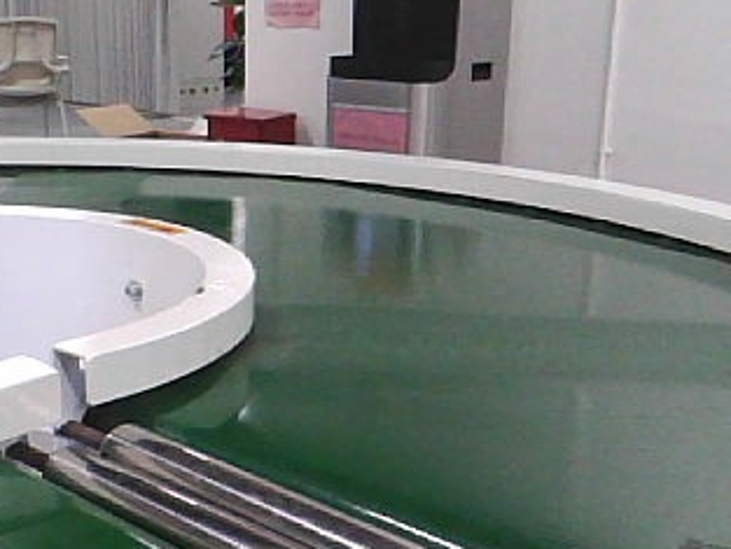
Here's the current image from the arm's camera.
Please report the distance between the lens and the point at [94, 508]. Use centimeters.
56.8 centimeters
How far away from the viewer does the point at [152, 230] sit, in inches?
40.5 inches
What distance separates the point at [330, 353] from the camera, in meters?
0.827 meters
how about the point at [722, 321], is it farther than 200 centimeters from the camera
no
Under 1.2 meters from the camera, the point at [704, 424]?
yes
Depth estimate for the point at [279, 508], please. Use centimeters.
57.9 centimeters
